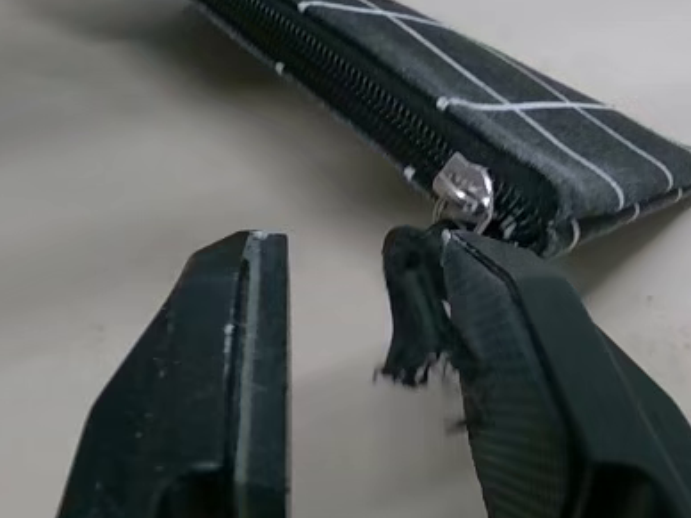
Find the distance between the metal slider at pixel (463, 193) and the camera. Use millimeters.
123 mm
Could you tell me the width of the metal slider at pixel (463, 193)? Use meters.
0.011 m
